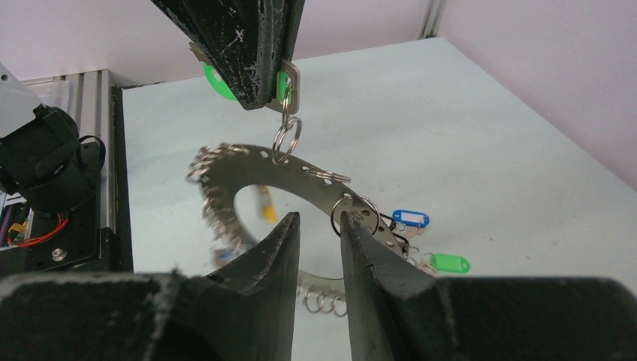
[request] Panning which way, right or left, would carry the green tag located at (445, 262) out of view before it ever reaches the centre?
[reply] Left.
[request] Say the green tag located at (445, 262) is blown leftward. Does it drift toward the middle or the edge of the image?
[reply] The middle.
